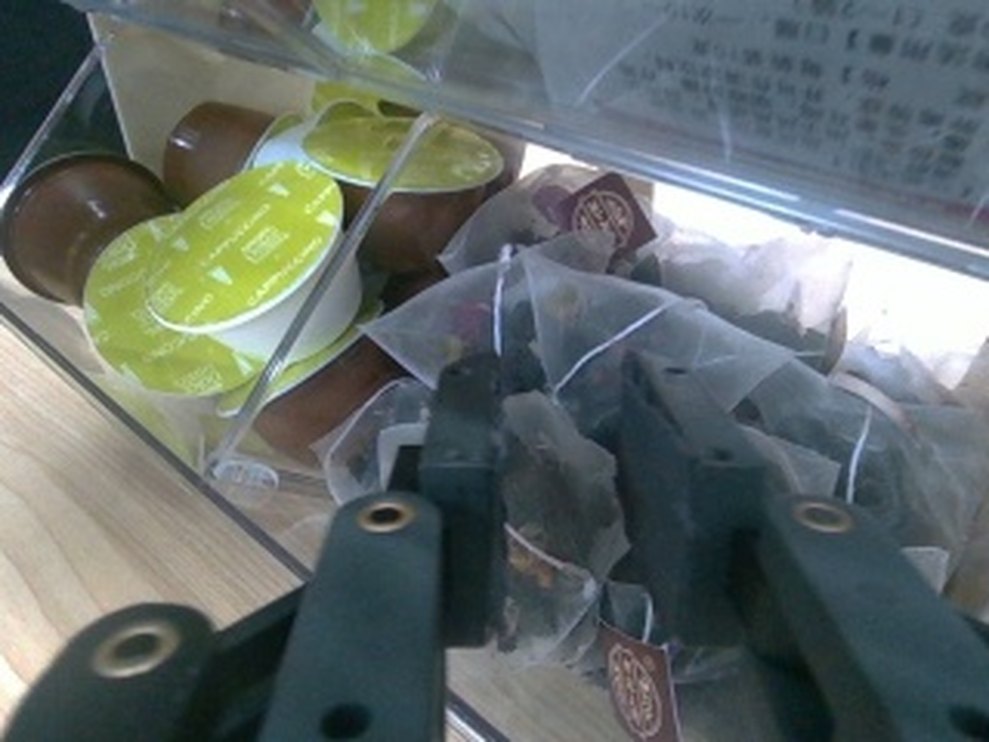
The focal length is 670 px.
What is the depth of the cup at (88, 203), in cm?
20.0
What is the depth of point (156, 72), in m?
0.21
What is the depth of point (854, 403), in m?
0.13
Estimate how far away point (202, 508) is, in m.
0.22
